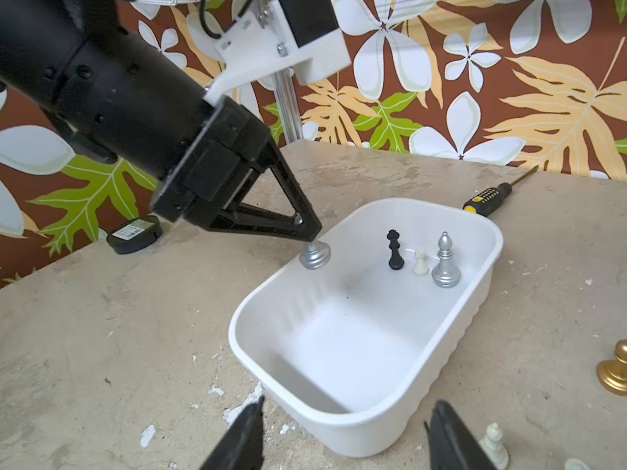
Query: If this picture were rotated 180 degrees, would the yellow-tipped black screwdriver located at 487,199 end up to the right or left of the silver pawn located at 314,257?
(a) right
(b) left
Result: b
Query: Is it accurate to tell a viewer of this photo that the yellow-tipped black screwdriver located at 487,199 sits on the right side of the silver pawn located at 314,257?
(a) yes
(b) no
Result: a
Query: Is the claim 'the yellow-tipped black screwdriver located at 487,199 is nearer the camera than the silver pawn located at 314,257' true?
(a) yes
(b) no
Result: b
